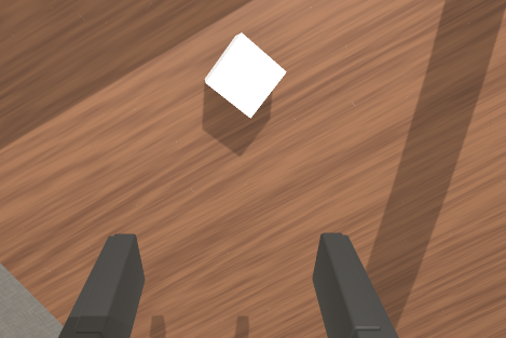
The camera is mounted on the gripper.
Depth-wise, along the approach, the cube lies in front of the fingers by 13 centimetres.
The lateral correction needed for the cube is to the right.
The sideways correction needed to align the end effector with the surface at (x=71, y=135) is 12 centimetres to the left.
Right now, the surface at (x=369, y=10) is 22 centimetres from the gripper tips.
